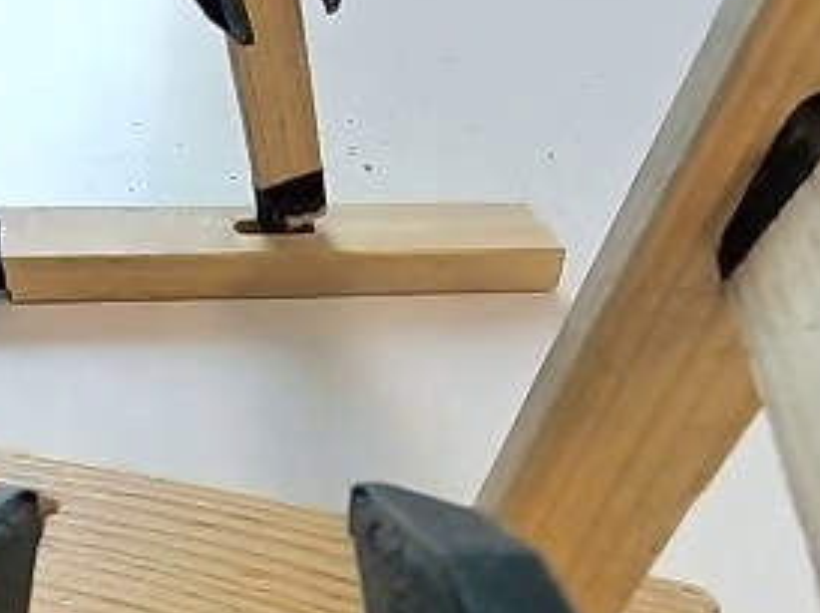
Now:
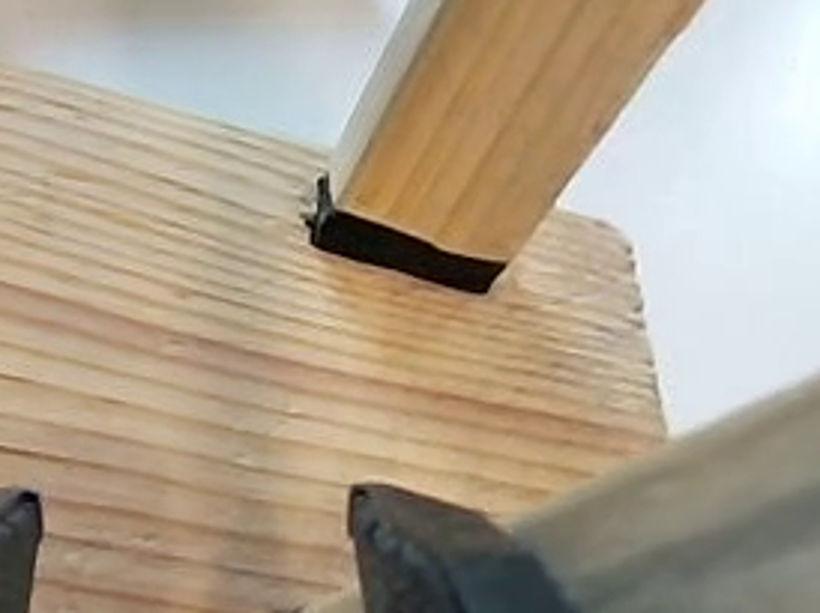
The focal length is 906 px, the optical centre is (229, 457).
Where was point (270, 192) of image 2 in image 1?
hidden
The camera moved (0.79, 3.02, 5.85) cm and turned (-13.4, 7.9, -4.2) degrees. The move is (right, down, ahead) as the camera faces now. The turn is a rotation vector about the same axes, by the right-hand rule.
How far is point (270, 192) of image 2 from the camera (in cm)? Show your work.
Match in image 1: hidden, so can't triangulate
Estimated depth ≈ 16.8 cm
